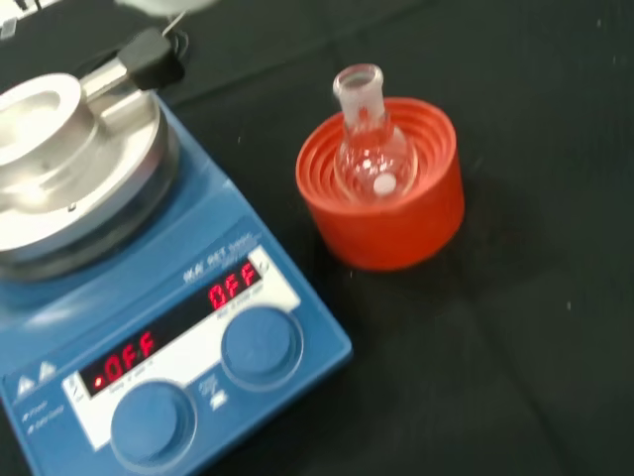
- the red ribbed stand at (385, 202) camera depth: 33 centimetres
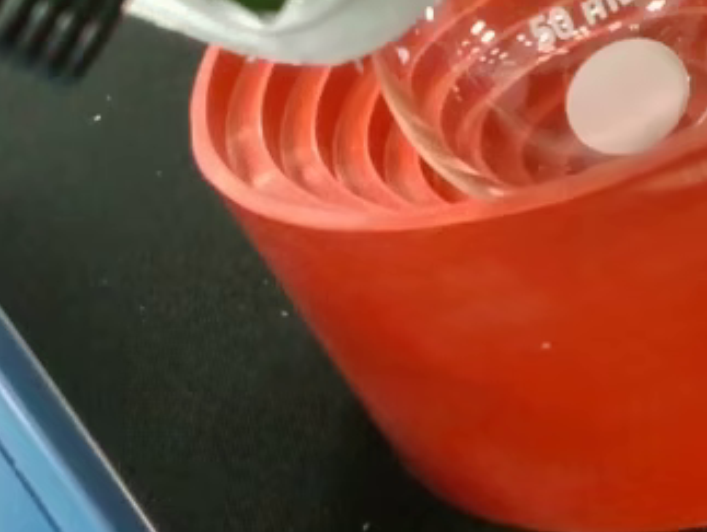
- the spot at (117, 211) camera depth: 26 centimetres
